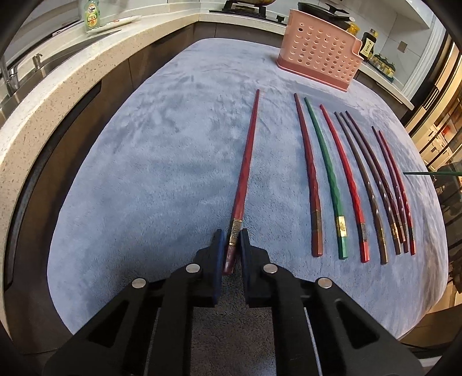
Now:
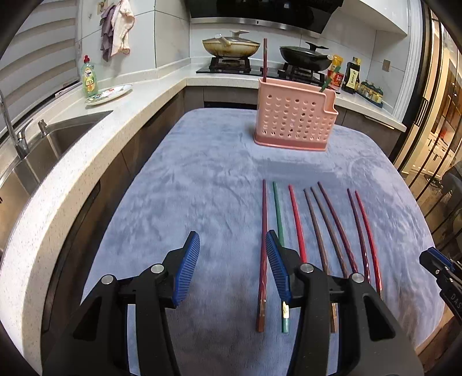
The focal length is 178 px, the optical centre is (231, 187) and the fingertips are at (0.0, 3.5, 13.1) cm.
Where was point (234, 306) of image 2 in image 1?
[283, 217]
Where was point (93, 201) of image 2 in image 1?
[88, 103]
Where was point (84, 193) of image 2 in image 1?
[81, 89]
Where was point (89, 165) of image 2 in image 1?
[94, 59]
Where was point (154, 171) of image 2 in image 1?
[168, 74]
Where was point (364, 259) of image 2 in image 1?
[396, 191]
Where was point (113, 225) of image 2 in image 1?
[111, 124]
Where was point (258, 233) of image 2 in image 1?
[298, 137]
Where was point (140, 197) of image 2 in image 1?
[151, 94]
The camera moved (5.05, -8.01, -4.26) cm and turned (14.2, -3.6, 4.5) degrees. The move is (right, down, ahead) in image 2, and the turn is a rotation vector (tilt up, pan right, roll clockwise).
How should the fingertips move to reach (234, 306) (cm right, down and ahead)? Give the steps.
Match in image 1: (283, 217)
Lens distortion: significant, but it mostly cancels in the depth
Corrected for the turn = (283, 217) rotated by (-14.2, 3.6, -4.5) degrees = (304, 261)
Parallax in x = 304 - 234 = 70 px
Pixels from centre = 304 - 231 = 73 px
Depth = (focal length * move right - pixels from centre * move ahead) / parallax = (178 * 5.05 - 73 * (-4.26)) / 70 = (898.9 - (-310.98)) / 70 = 1209.88 / 70 = 17.3 cm
Right of the camera ~ 0.3 cm
Down from the camera ~ 13.7 cm
From the fingertips = (right, down, depth) - fingertips = (0.3, 13.7, 17.3) - (0.0, 3.5, 13.1) = (0.3, 10.2, 4.2) cm
Would closing now pinch that exact spot? no
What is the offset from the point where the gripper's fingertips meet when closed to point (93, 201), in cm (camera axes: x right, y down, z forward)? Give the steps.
Match in image 1: (88, 103)
Lens distortion: too large to triangulate
Depth ~ 23.8 cm
Right of the camera ~ -23.9 cm
Down from the camera ~ 2.4 cm
From the fingertips = (right, down, depth) - fingertips = (-23.9, 2.4, 23.8) - (0.0, 3.5, 13.1) = (-23.9, -1.1, 10.7) cm
Would closing now pinch that exact spot? no
